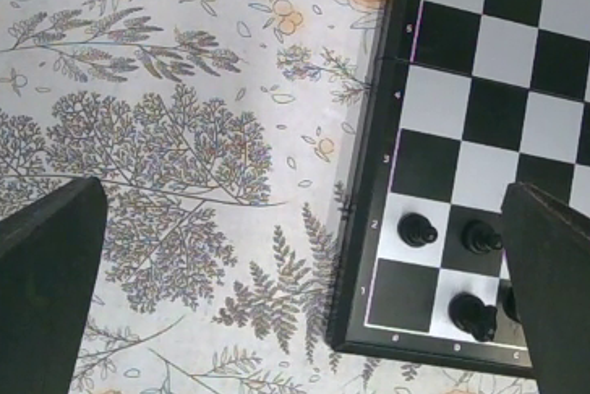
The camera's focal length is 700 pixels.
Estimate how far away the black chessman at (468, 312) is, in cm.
33.7
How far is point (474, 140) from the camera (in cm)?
34.5
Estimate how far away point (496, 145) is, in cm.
34.7
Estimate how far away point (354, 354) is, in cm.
32.9
